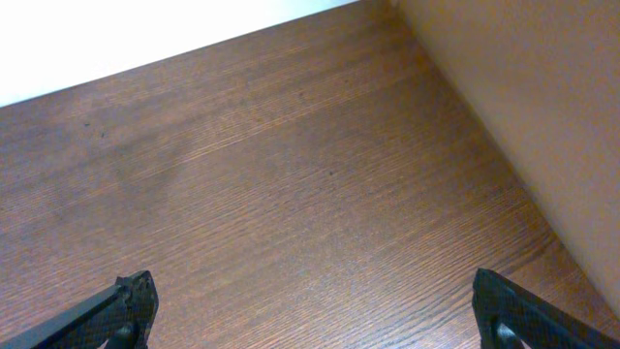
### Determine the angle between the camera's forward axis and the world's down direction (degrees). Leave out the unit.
21

